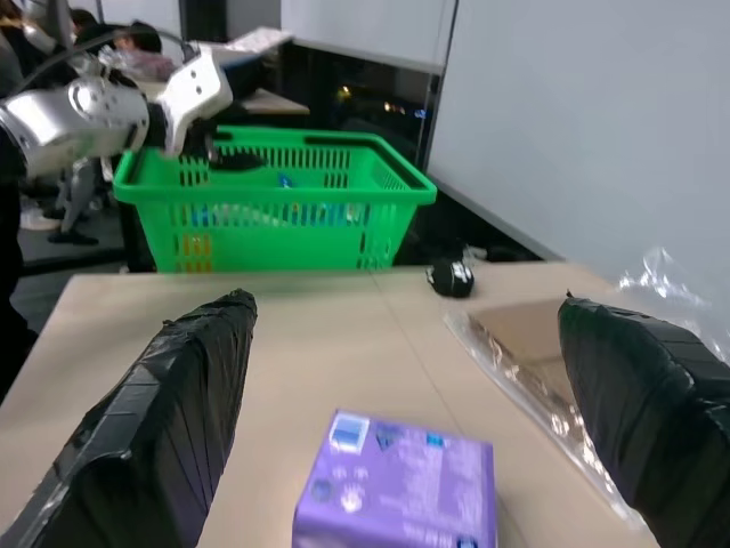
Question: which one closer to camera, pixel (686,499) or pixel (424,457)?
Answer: Pixel (686,499).

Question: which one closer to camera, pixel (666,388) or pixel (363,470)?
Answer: Pixel (666,388).

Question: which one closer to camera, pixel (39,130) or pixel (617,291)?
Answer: Pixel (39,130).

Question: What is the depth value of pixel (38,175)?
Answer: 36.4 cm.

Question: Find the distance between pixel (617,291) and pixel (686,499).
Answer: 57.2 cm.

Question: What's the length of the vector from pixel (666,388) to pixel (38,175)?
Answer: 44.0 cm.

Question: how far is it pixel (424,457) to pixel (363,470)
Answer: 4.3 cm.

